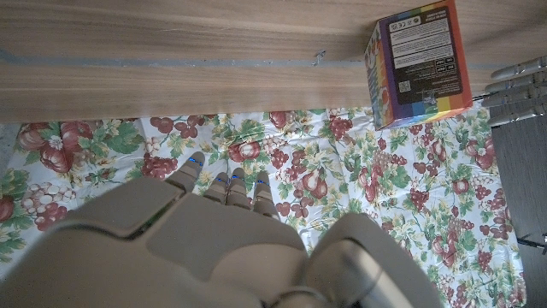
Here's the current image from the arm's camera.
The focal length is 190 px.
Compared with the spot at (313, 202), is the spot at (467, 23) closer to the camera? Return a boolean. True
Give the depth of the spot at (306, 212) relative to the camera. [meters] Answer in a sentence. The range from the camera to the spot at (306, 212) is 0.599 metres.
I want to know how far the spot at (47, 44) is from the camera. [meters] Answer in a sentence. From the viewpoint of this photo, the spot at (47, 44) is 0.217 metres away.
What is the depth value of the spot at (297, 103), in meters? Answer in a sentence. The camera is separated from the spot at (297, 103) by 0.536 metres.
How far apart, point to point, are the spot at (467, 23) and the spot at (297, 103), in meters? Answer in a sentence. The Euclidean distance from the spot at (467, 23) to the spot at (297, 103) measures 0.335 metres.
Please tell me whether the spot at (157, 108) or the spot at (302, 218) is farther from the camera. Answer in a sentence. Of the spot at (157, 108) and the spot at (302, 218), the one with the larger depth is the spot at (302, 218).
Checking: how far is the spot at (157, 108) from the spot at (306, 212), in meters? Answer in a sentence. Between the spot at (157, 108) and the spot at (306, 212), the distance is 0.486 metres.
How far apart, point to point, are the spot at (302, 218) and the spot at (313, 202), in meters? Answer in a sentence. The spot at (302, 218) and the spot at (313, 202) are 0.059 metres apart.
